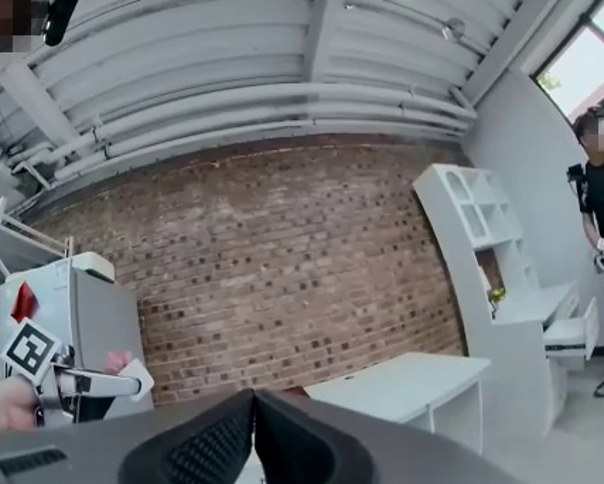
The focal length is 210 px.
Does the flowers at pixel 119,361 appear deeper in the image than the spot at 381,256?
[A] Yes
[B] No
B

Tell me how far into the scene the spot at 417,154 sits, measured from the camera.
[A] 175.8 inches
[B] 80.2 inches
B

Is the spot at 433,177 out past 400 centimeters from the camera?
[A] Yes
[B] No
B

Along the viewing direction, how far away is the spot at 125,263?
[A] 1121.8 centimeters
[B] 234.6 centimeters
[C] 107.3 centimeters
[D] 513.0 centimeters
C

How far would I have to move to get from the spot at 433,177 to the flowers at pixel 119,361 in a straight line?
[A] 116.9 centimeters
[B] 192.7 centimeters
B

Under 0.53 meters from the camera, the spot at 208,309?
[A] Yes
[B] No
B

